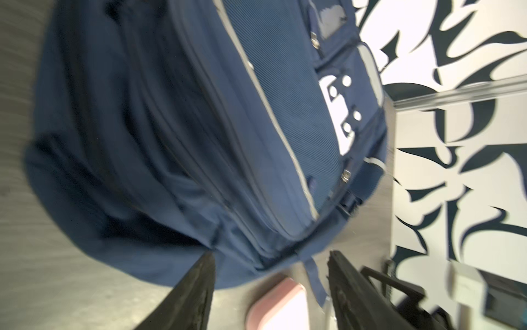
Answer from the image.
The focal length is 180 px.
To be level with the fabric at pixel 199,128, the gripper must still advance 2.6 inches.
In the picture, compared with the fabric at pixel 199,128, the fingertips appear lower.
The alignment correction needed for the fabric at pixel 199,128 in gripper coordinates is 1.9 inches to the left and 1.8 inches up.
